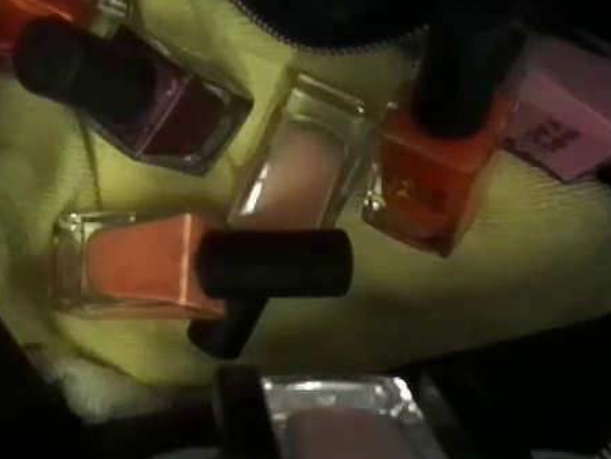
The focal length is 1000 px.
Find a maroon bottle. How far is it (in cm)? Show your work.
Pixel: (160, 104)
Edge pixels: (105, 138), (150, 38)
Size in pixels = √((150 − 105)² + (138 − 38)²) = 110 px
Physical size ≈ 2.6 cm
Distance = focal length × physical size / size in pixels = 1000 × 2.6 / 110 = 23.6 cm
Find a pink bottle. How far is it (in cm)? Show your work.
Pixel: (574, 87)
Edge pixels: (549, 170), (591, 51)
Size in pixels = √((591 − 549)² + (170 − 51)²) = 126 px
Physical size ≈ 3.1 cm
Distance = focal length × physical size / size in pixels = 1000 × 3.1 / 126 = 24.6 cm
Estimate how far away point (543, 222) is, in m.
0.275
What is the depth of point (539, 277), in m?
0.279
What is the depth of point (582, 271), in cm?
27.8
